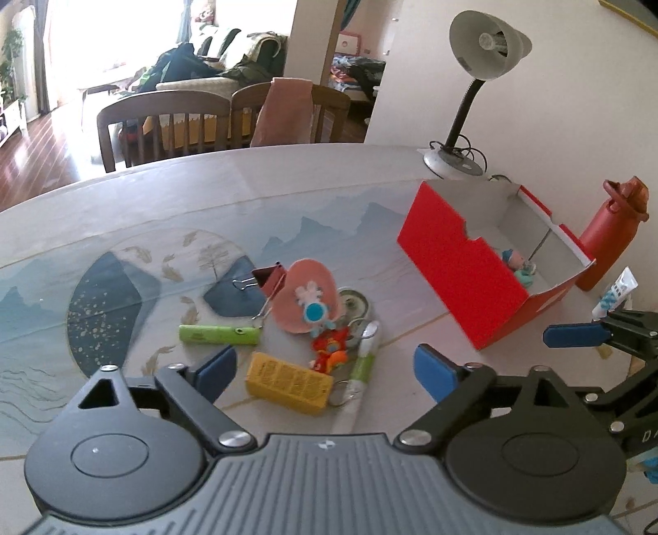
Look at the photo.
Which object, pixel column 127, row 54 or pixel column 421, row 89, has more distance to the camera?
Options: pixel column 127, row 54 | pixel column 421, row 89

pixel column 127, row 54

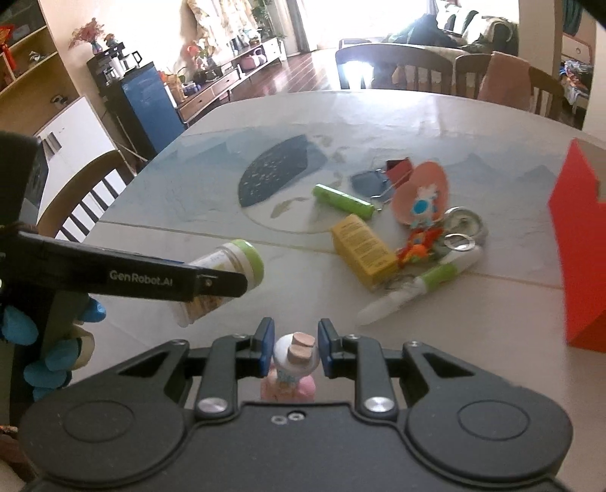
Which object, pixel column 355, row 149 or pixel column 340, row 24, has more distance to the camera?
Options: pixel column 340, row 24 | pixel column 355, row 149

pixel column 340, row 24

